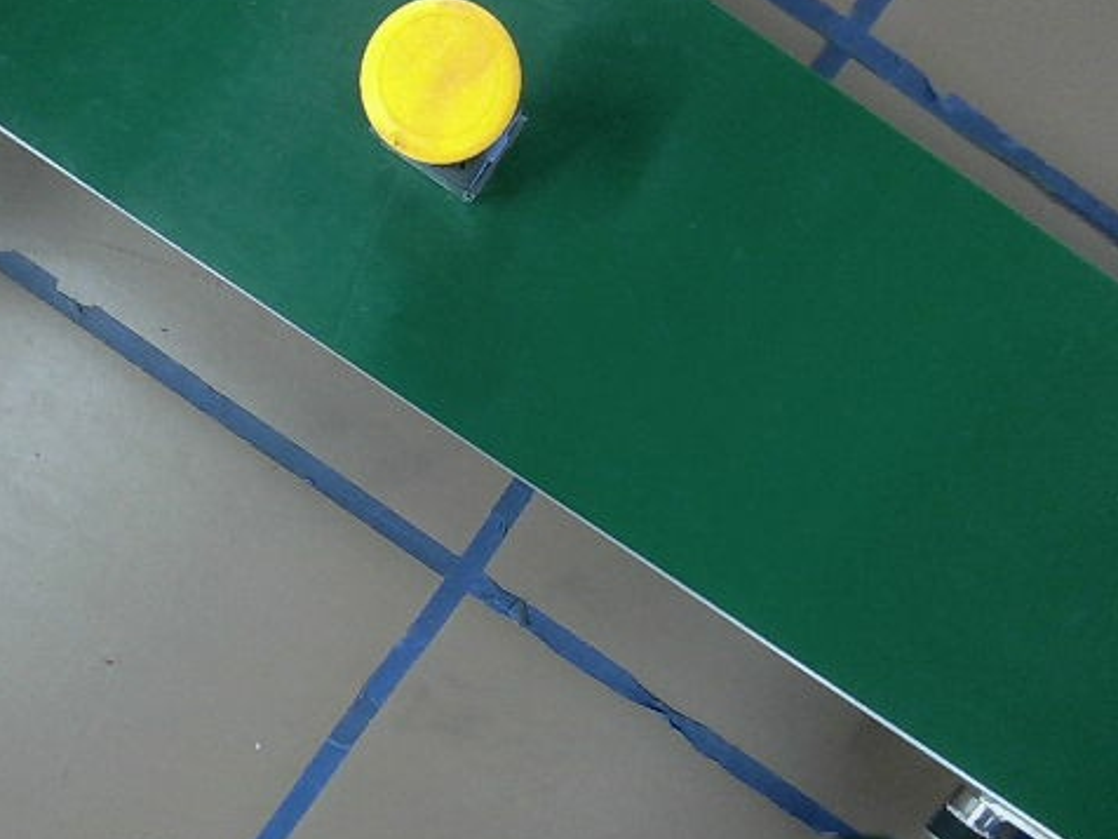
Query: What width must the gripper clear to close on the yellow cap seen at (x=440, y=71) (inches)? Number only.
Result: 1.5
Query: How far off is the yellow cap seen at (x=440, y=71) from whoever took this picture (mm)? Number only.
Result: 252
